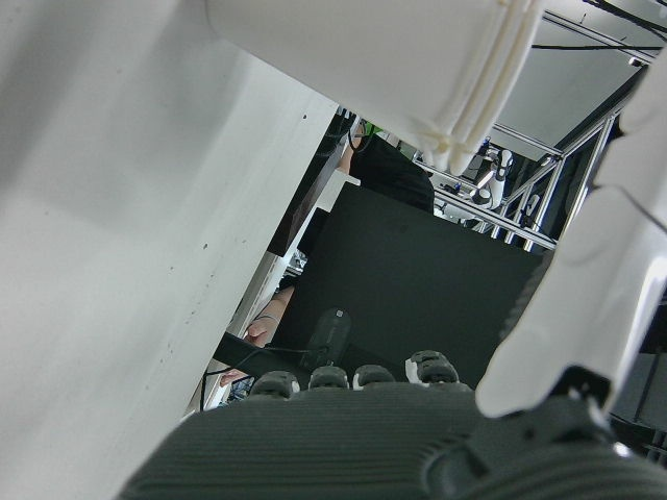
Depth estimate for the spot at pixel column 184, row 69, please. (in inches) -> 7.6
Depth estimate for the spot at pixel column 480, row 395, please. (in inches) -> 3.5
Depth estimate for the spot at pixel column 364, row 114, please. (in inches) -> 7.7
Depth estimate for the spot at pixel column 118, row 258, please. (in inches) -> 8.2
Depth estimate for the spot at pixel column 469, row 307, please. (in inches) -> 24.6
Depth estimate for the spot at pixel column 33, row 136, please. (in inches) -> 5.3
